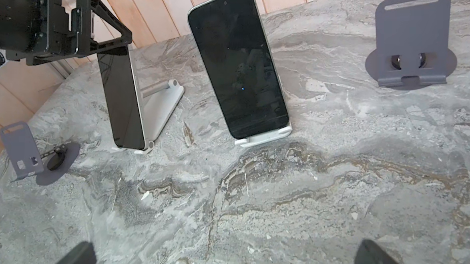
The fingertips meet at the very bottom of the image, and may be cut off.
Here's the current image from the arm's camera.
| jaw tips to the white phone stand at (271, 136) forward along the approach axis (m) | 0.196 |
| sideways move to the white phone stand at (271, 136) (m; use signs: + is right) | 0.057 |
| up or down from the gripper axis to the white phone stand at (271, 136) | down |
